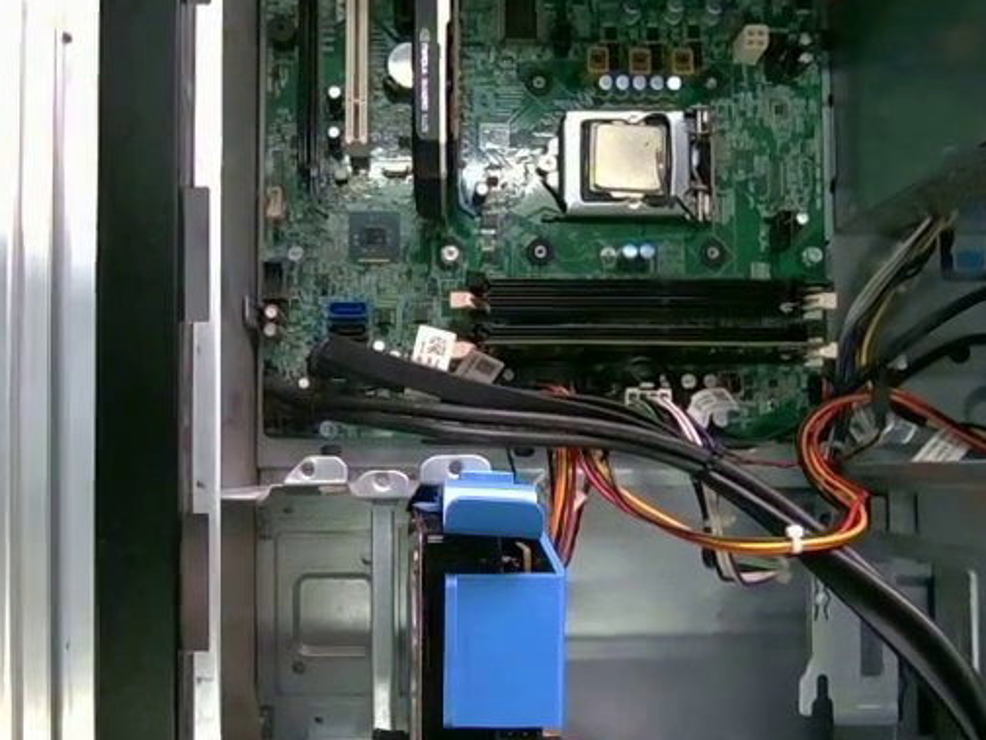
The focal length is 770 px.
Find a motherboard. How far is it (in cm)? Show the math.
Position in the image: (534, 180)
Opposite edges: (262, 209), (826, 209)
Apparent size = 826 - 262 = 564 px
Real size: about 24.4 cm
Distance from the camera = focal length * real size / apparent size = 770 * 24.4 / 564 = 33.3 cm
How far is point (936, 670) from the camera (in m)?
0.22
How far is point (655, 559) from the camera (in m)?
0.34
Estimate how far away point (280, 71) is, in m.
0.33
